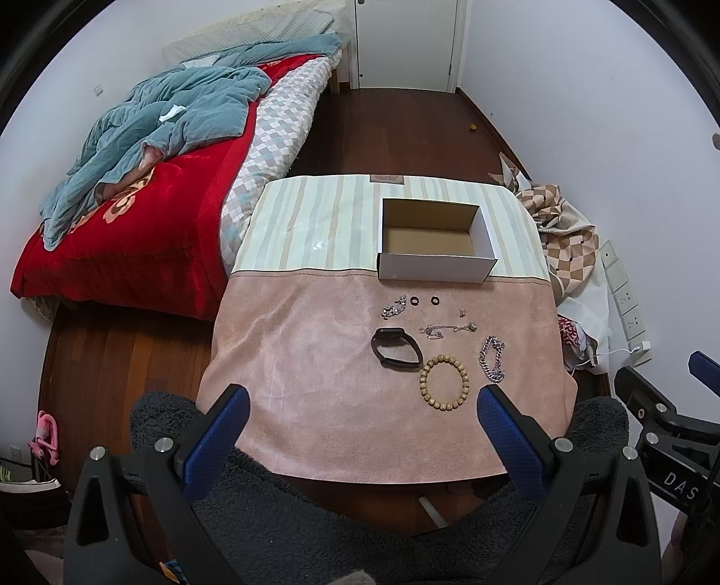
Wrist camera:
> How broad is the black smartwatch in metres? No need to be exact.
0.07
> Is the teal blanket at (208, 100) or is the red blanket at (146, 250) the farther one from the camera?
teal blanket
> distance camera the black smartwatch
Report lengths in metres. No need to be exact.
0.37
